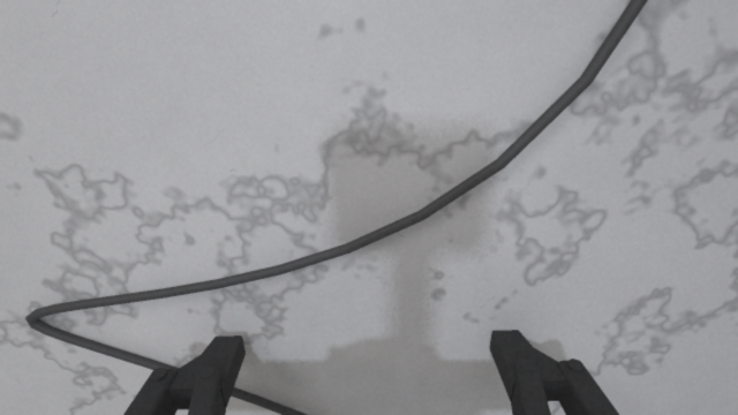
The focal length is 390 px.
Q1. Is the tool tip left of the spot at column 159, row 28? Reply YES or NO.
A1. NO

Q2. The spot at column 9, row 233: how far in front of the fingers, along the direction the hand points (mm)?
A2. 8

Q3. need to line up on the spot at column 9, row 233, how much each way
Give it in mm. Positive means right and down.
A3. (-119, -42)

